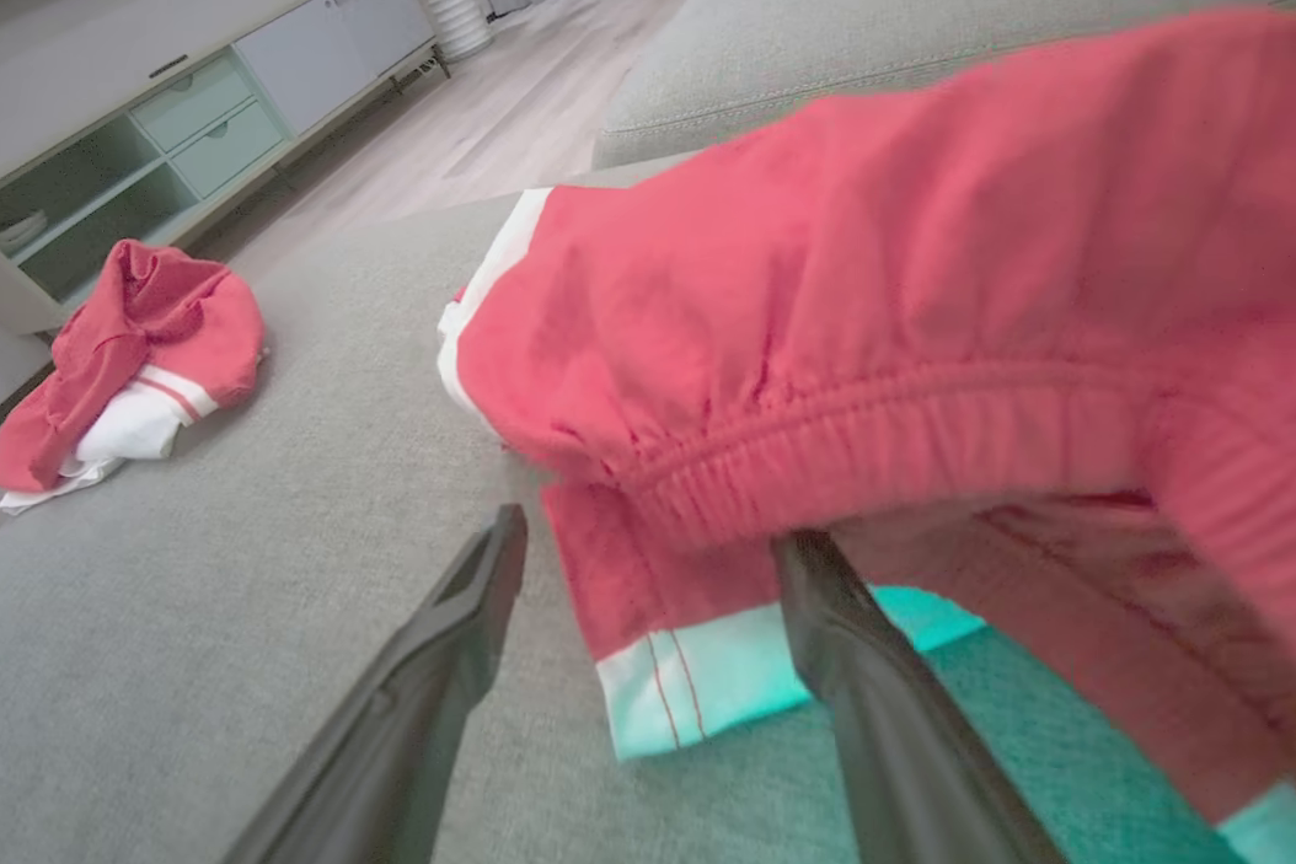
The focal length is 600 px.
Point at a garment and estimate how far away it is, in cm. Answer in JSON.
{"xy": [160, 339], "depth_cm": 35.7}
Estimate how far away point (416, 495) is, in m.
0.208
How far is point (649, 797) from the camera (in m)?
0.124
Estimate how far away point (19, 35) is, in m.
1.671
